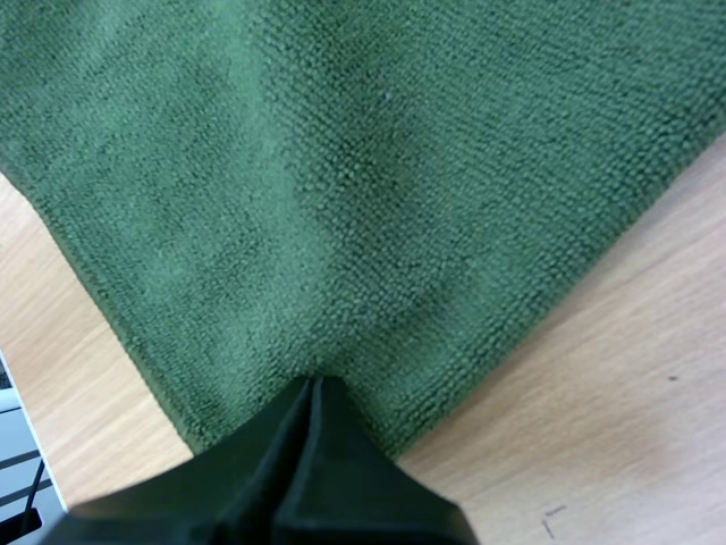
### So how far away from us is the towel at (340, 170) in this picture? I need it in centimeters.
11 centimeters

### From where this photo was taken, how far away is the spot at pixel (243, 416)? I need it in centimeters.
12 centimeters

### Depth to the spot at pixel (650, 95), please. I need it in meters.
0.09 meters

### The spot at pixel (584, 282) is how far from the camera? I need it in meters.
0.10 meters

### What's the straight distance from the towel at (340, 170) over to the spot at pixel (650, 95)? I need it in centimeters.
7 centimeters

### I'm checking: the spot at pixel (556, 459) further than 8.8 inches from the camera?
Nope

